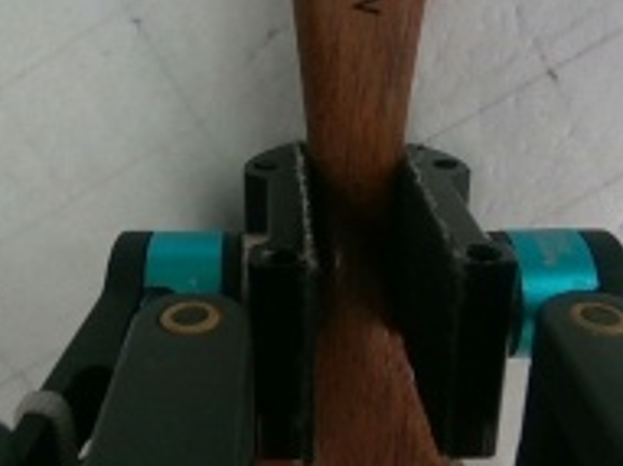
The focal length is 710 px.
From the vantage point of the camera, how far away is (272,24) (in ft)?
0.318

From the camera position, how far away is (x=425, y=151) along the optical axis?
91 mm

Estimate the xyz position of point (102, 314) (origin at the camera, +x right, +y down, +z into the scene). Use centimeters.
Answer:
(-2.3, 0.9, 7.8)

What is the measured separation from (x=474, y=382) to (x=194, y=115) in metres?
0.053

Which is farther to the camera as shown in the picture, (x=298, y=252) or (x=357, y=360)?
(x=357, y=360)

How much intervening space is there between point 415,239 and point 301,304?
0.060 ft

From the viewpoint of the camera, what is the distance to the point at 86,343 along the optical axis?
7.4cm

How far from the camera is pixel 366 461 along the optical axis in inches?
3.84

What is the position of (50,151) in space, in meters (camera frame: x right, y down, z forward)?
(-0.038, -0.012, 0.102)

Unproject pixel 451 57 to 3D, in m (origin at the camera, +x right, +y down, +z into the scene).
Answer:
(0.020, -0.025, 0.100)

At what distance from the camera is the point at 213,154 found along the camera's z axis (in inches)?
4.03

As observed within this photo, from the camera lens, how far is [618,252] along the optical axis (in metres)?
0.081

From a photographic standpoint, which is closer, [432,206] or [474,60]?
[432,206]

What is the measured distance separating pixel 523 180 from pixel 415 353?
36 mm

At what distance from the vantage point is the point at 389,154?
8.7 cm

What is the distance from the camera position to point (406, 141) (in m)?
0.091

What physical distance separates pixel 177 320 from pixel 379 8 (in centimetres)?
4.2

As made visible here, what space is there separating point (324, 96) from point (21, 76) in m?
0.046

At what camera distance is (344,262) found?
0.090 meters

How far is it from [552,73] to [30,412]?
8.1cm

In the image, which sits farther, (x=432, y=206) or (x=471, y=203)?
(x=471, y=203)
